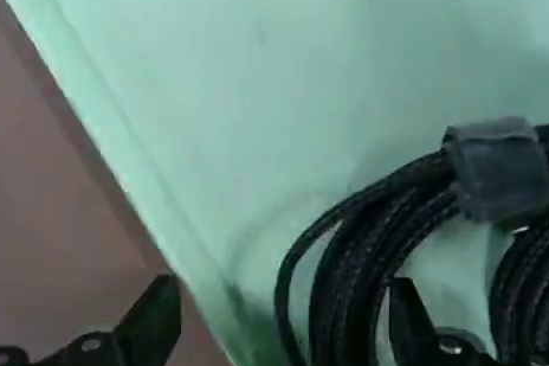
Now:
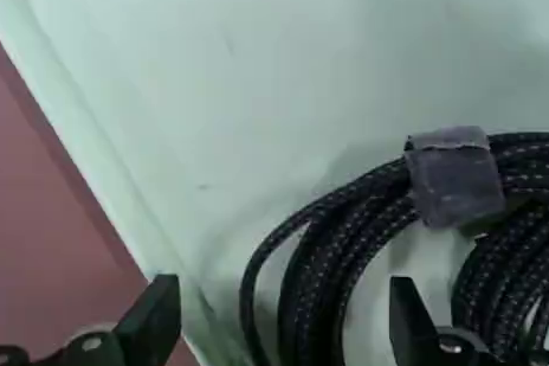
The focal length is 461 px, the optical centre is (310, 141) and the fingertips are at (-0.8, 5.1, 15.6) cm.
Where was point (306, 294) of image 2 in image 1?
[341, 291]
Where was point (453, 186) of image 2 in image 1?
[502, 178]
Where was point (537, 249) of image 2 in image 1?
out of view
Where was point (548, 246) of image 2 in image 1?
out of view
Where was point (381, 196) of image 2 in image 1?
[422, 189]
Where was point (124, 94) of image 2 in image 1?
[152, 86]
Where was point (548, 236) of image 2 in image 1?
out of view
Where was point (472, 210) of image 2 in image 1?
[520, 202]
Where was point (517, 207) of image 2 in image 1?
out of view
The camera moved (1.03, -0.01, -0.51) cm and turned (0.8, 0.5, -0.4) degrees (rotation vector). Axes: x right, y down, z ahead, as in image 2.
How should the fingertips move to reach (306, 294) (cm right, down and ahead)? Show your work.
Match in image 1: (341, 291)
Lens distortion: small
Corrected for the turn = (341, 291) rotated by (-0.8, -0.5, 0.4) degrees = (336, 298)
Disparity in x = 336 - 306 = 30 px
Pixels from centre = 336 - 310 = 26 px
Depth = (focal length * move right - pixels from centre * move ahead) / disparity = (461 * 1.03 - 26 * (-0.51)) / 30 = (474.83 - (-13.26)) / 30 = 488.09 / 30 = 16.3 cm
Right of the camera = (x - centre x) * depth / focal length = (306 - 310) * 16.3 / 461 = -0.1 cm
Down from the camera = (y - centre y) * depth / focal length = (294 - 141) * 16.3 / 461 = 5.4 cm
Offset = (right, down, depth) - fingertips = (-0.1, 5.4, 16.3) - (-0.8, 5.1, 15.6) = (0.7, 0.3, 0.7) cm
Between the fingers? maybe
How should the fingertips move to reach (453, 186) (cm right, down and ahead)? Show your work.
Match in image 1: (502, 178)
Lens distortion: small
Corrected for the turn = (502, 178) rotated by (-0.8, -0.5, 0.4) degrees = (497, 186)
Disparity in x = 497 - 453 = 44 px
Pixels from centre = 497 - 310 = 187 px
Depth = (focal length * move right - pixels from centre * move ahead) / disparity = (461 * 1.03 - 187 * (-0.51)) / 44 = (474.83 - (-95.37)) / 44 = 570.2 / 44 = 13.0 cm
Right of the camera = (x - centre x) * depth / focal length = (453 - 310) * 13.0 / 461 = 4.0 cm
Down from the camera = (y - centre y) * depth / focal length = (186 - 141) * 13.0 / 461 = 1.3 cm
Offset = (right, down, depth) - fingertips = (4.0, 1.3, 13.0) - (-0.8, 5.1, 15.6) = (4.8, -3.8, -2.6) cm
Between the fingers? no
